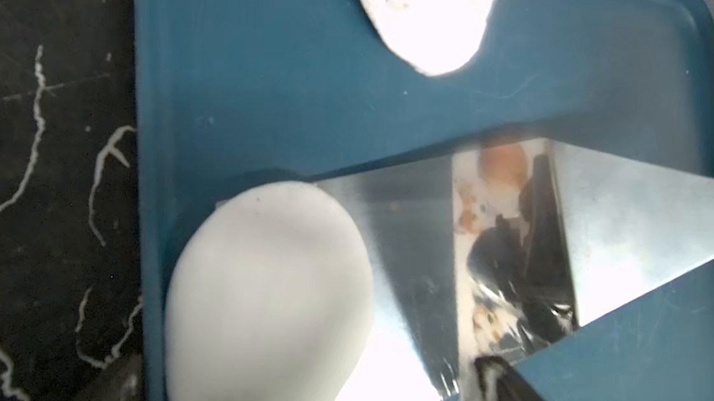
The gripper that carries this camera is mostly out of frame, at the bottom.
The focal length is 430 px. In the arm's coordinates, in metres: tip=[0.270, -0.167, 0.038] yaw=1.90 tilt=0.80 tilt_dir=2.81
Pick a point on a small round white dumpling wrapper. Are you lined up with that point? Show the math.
Small round white dumpling wrapper: pixel (268, 312)
Spot straight below the gripper: (281, 357)
Error right in the picture ≈ -0.002 m
Error up in the picture ≈ 0.010 m
Picture right, in the arm's axes = (cos(yaw), sin(yaw)) = (cos(1.90), sin(1.90)) = (-0.323, 0.946)
Picture up, in the arm's axes = (-sin(yaw), cos(yaw)) = (-0.946, -0.323)
Move = error right * picture right + error up * picture up = -0.002 * (-0.323, 0.946) + 0.010 * (-0.946, -0.323) = (-0.009, -0.005) m
New position = tip + move = (0.270, -0.167) + (-0.009, -0.005) = (0.261, -0.172) m
Distance to move = sqrt((-0.009)^2 + (-0.005)^2) = 0.010 m
Lined up (within 0.02 m)? 0.010 < 0.02, so yes
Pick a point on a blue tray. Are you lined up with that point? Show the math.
Blue tray: pixel (277, 91)
Spot straight below the gripper: (281, 357)
Error right in the picture ≈ 0.004 m
Error up in the picture ≈ 0.067 m
Picture right, in the arm's axes = (cos(yaw), sin(yaw)) = (cos(1.90), sin(1.90)) = (-0.323, 0.946)
Picture up, in the arm's axes = (-sin(yaw), cos(yaw)) = (-0.946, -0.323)
Move = error right * picture right + error up * picture up = 0.004 * (-0.323, 0.946) + 0.067 * (-0.946, -0.323) = (-0.065, -0.018) m
New position = tip + move = (0.270, -0.167) + (-0.065, -0.018) = (0.205, -0.185) m
Distance to move = sqrt((-0.065)^2 + (-0.018)^2) = 0.067 m
Lined up (within 0.02 m)? 0.067 >= 0.02, so no
